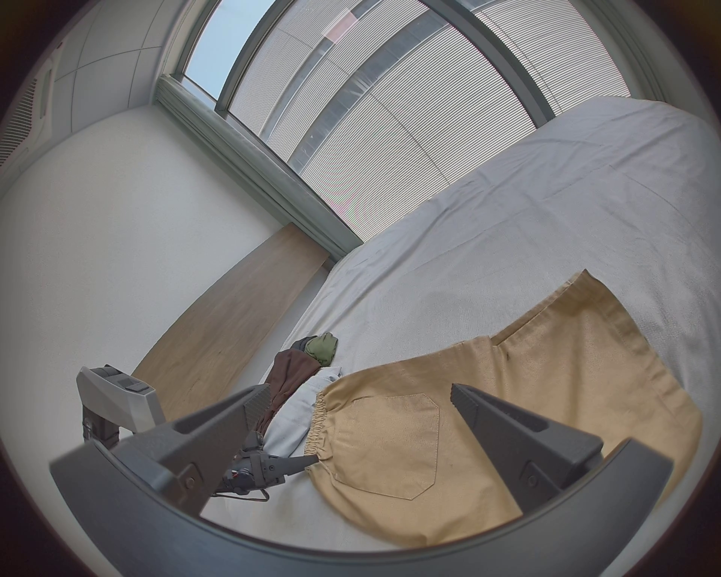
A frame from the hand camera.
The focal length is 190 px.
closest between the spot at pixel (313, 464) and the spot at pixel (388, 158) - the spot at pixel (313, 464)
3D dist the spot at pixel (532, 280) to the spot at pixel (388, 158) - 107 cm
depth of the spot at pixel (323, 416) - 28 cm
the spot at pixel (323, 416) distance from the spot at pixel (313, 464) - 8 cm
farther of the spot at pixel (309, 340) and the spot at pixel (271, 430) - the spot at pixel (309, 340)
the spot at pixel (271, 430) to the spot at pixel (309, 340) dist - 28 cm
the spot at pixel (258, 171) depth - 110 cm
